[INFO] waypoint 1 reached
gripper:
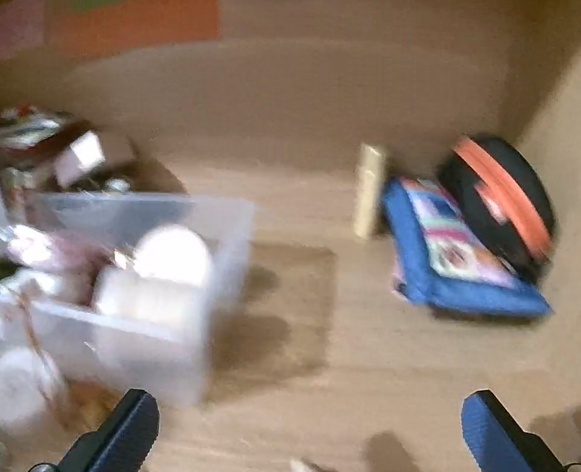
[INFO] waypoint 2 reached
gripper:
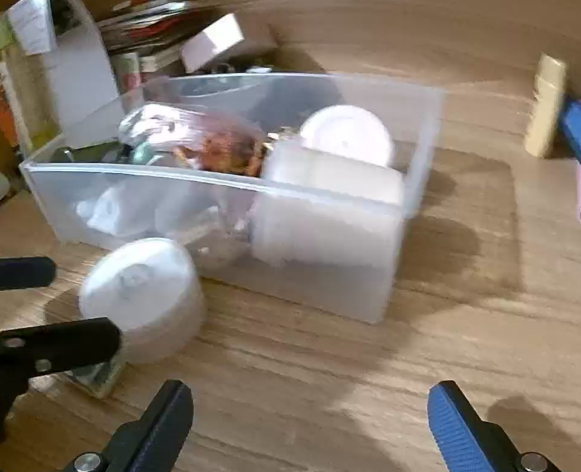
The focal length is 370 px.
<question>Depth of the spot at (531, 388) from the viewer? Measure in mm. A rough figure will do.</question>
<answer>roughly 136 millimeters</answer>
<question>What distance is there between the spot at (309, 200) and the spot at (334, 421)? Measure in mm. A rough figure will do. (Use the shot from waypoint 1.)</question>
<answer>roughly 279 millimeters</answer>
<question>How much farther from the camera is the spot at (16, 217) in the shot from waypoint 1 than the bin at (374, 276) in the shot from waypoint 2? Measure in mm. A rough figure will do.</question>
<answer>158 millimeters</answer>
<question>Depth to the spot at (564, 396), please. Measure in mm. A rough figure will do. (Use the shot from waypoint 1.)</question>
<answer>roughly 205 millimeters</answer>
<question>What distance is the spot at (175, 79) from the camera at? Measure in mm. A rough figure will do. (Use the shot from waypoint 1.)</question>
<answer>roughly 383 millimeters</answer>
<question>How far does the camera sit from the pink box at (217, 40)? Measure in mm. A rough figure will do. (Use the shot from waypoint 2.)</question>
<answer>roughly 321 millimeters</answer>
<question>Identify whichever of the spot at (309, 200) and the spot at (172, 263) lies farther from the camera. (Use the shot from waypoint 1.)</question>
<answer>the spot at (309, 200)</answer>
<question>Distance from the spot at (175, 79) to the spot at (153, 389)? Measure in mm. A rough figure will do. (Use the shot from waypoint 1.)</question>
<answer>roughly 327 millimeters</answer>
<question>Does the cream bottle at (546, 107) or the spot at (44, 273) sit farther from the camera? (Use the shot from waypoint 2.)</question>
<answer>the cream bottle at (546, 107)</answer>
